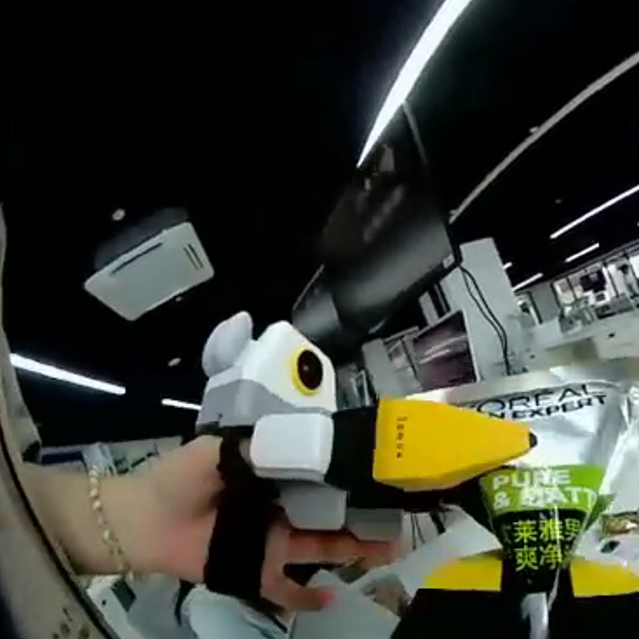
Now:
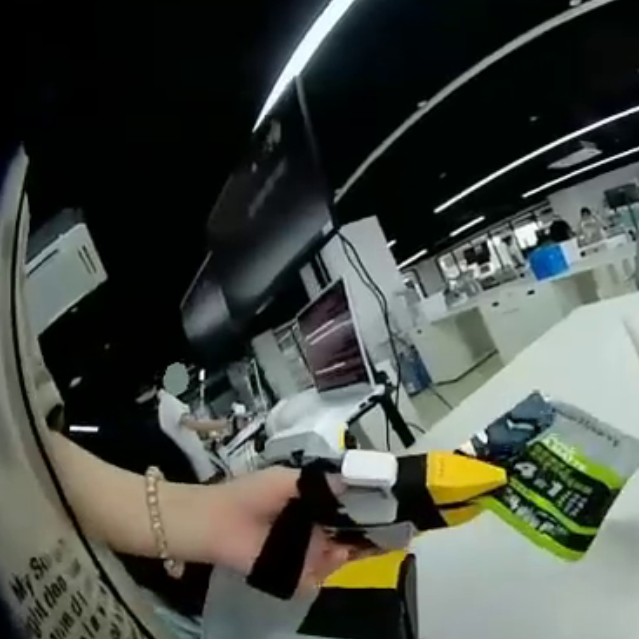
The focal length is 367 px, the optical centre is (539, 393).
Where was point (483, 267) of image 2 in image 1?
[598, 295]
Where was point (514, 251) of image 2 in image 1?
[630, 280]
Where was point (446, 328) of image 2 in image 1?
[561, 355]
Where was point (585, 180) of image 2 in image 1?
out of view
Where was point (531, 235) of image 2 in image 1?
out of view
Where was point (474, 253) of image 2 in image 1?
[589, 280]
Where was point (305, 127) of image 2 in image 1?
[419, 154]
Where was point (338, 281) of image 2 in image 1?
[457, 312]
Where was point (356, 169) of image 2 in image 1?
[470, 191]
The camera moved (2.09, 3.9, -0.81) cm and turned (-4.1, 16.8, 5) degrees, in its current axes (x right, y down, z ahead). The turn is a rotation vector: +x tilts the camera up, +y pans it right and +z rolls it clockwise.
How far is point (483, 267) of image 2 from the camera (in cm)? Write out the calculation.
Match in image 1: (598, 295)
Lens distortion: too large to triangulate
Depth ≈ 528.5 cm
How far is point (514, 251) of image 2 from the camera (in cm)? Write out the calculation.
Match in image 1: (630, 280)
Lens distortion: too large to triangulate
Depth ≈ 531.2 cm
